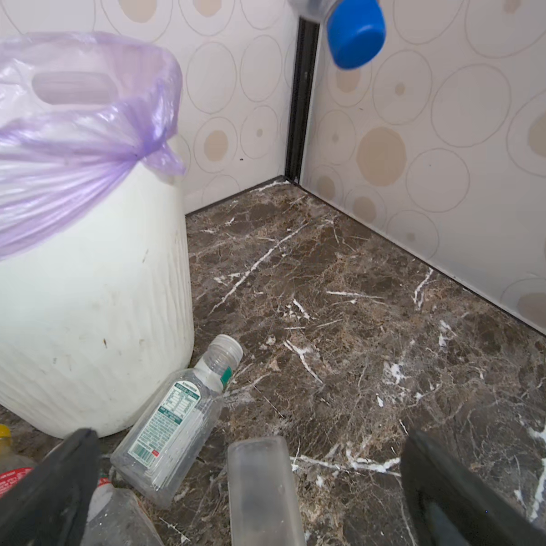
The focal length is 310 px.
Question: Distance of the blue-capped bottle at (351, 19) from the gripper fingertips? No need to be exact.
Answer: 196 millimeters.

